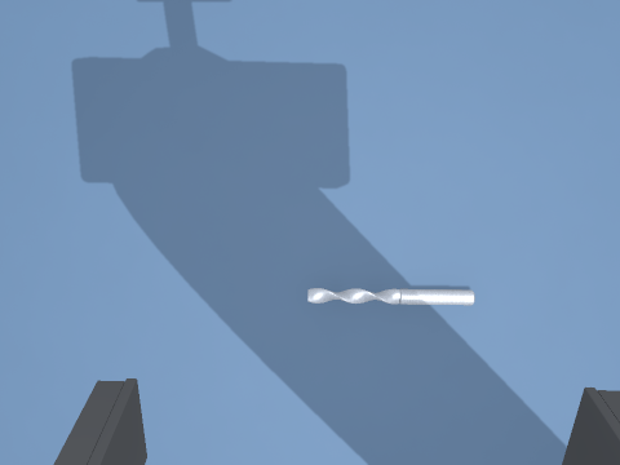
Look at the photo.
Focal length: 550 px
Question: How far back from the lens is pixel column 332, row 66 (cm)? Tell me briefly.
Answer: I'd estimate 34.5 cm.

Question: Quick one: depth of pixel column 107, row 372 (cm)? Tell me briefly.
Answer: Around 35.1 cm.

Question: What's the camera depth reading for pixel column 548, row 432 (cm)? Tell me briefly.
Answer: Somewhere near 35.5 cm.

Question: Along the viewing direction, how far away is pixel column 554, row 44 (cm)? Tell me briefly.
Answer: Close to 34.6 cm.

Question: For the log: distance between pixel column 611, row 34 and pixel column 492, row 93 (cm)? Tell me briefly.
Answer: Roughly 8.3 cm in a straight line.

